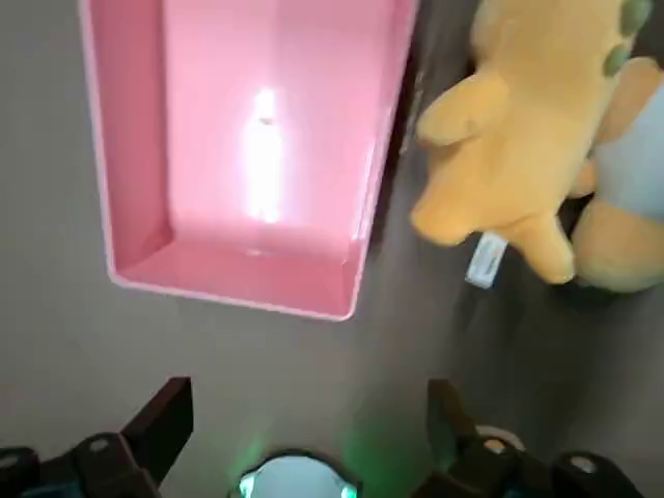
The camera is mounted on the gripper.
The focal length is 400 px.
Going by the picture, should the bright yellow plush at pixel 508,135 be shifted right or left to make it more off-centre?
Right.
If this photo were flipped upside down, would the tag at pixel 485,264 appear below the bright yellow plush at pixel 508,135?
No.
